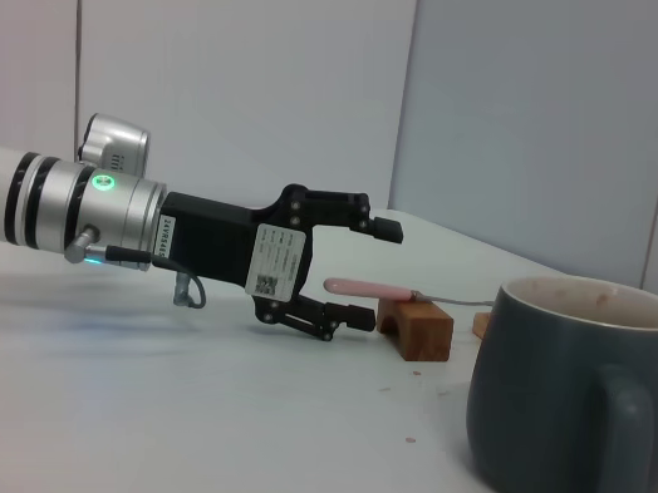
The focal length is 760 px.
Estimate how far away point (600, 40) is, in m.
0.74
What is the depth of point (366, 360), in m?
0.48
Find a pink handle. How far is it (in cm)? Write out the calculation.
Pixel: (337, 285)
Edge pixels: (324, 284), (411, 294)
Apparent size = √((411 - 324)² + (294 - 284)²) = 88 px
Physical size ≈ 6.0 cm
Depth = focal length × physical size / apparent size = 760 × 6.0 / 88 = 51.8 cm
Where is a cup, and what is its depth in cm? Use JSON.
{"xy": [577, 407], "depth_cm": 30.3}
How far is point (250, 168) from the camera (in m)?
0.93
